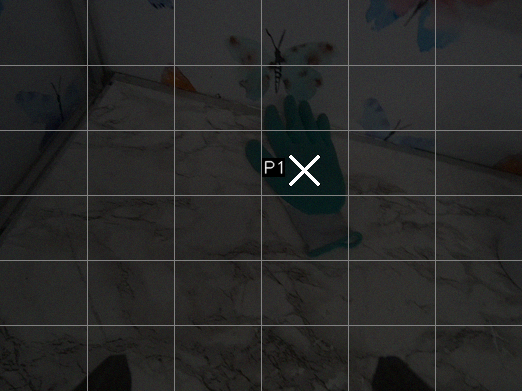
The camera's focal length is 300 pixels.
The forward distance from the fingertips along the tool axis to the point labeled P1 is 11.5 in.
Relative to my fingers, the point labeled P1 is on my right.
